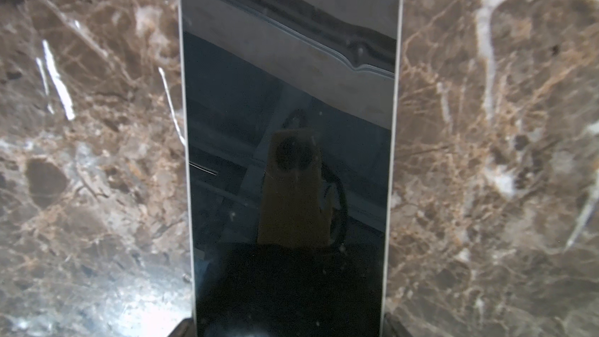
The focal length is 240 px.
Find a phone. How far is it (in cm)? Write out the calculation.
Pixel: (290, 51)
Edges: (189, 190), (390, 190)
Size in the image = 390 - 189 = 201 px
Actual size: about 7.6 cm
Distance = focal length * actual size / size in the image = 240 * 7.6 / 201 = 9.1 cm
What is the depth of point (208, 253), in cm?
9.1
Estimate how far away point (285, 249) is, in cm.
9.0
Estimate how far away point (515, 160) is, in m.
0.091
